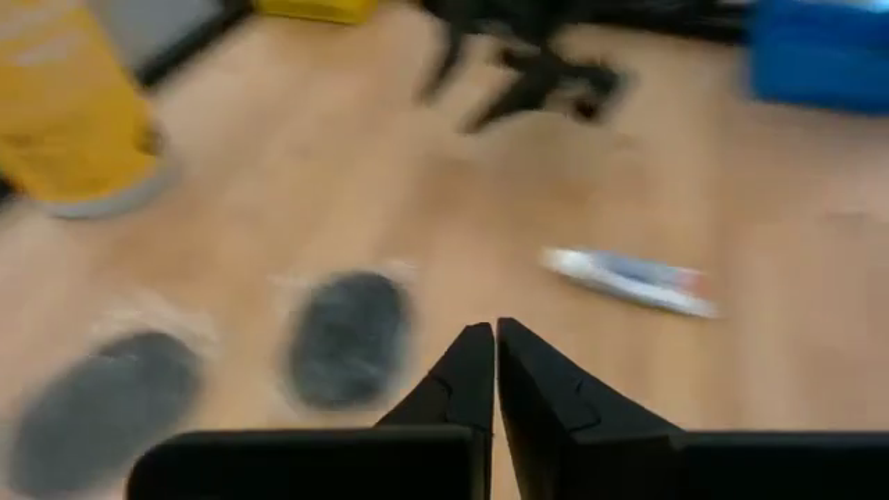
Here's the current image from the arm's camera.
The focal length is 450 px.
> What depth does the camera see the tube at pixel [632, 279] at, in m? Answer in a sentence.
The range from the camera to the tube at pixel [632, 279] is 0.300 meters.
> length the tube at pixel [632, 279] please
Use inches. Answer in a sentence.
Based on the photo, the length of the tube at pixel [632, 279] is estimated at 4.3 inches.
